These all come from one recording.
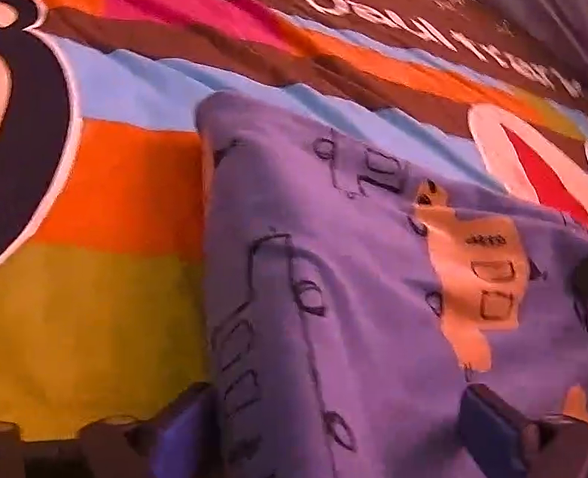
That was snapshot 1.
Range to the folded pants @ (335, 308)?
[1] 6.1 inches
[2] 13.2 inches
[1] 6.1 inches
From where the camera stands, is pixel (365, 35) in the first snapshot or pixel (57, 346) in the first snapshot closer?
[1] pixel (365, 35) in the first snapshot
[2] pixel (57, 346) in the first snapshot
[2] pixel (57, 346) in the first snapshot
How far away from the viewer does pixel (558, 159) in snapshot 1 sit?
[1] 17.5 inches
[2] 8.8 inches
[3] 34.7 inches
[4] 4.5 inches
[1] 17.5 inches
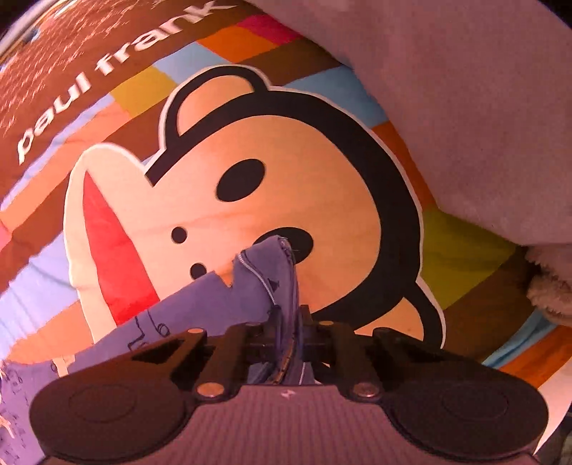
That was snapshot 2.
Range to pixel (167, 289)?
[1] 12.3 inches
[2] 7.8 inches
[2] 7.8 inches
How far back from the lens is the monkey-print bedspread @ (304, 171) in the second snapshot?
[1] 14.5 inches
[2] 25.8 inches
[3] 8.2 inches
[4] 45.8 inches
[3] 8.2 inches
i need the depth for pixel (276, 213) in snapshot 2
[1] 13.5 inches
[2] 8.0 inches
[2] 8.0 inches
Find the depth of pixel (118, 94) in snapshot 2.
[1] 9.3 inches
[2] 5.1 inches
[1] 9.3 inches
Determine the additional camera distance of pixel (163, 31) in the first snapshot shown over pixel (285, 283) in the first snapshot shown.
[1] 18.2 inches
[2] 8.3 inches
[2] 8.3 inches
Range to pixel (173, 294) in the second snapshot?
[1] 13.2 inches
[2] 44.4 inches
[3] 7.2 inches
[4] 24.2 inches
[3] 7.2 inches
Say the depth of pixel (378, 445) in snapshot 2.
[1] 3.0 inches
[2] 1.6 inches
[2] 1.6 inches
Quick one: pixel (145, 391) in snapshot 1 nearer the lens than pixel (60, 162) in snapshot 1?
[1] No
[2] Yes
[2] Yes
